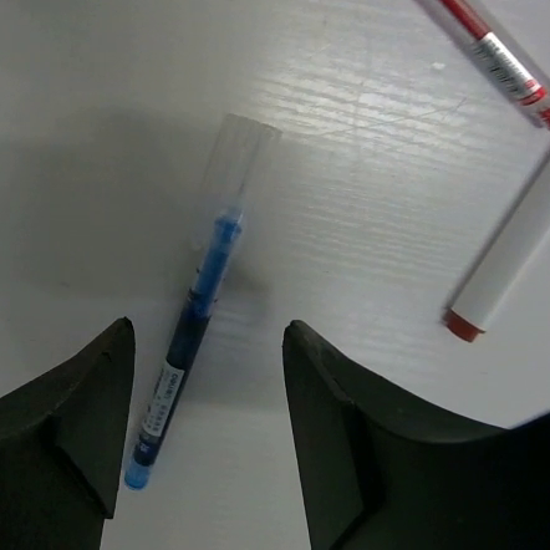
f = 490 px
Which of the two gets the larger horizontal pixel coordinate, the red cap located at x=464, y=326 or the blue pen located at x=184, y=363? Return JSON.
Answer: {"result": "the red cap"}
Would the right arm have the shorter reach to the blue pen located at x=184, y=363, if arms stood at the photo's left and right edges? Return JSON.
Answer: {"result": "no"}
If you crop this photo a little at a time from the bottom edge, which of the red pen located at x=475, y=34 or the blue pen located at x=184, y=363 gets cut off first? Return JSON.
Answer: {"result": "the blue pen"}
